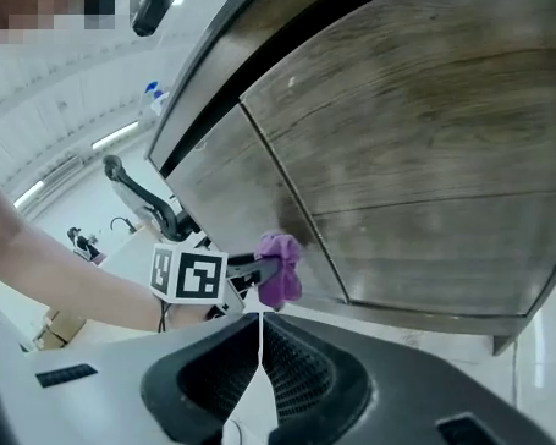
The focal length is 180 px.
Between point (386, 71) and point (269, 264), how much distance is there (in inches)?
11.01

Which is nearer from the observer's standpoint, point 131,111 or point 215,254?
point 215,254

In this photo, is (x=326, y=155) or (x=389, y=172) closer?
(x=389, y=172)

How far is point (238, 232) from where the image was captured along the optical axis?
17.56 inches

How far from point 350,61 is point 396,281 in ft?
1.05

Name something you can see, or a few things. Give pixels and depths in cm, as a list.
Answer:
- cloth (287,286): 32.1 cm

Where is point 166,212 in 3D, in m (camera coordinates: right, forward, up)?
(-0.766, 1.150, 0.073)

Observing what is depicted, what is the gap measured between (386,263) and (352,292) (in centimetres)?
13.3

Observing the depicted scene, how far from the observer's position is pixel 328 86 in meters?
0.16

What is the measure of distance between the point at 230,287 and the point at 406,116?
265 mm

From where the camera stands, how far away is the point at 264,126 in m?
0.23

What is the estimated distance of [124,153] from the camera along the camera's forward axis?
3.68 meters

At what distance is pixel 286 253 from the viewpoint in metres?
0.30

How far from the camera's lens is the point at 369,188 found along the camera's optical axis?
0.700ft

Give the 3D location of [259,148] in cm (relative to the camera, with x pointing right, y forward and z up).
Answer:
(-2.5, 25.4, 10.6)

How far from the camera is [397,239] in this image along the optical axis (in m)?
0.23

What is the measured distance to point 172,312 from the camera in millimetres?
191

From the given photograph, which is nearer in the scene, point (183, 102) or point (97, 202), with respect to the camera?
point (183, 102)
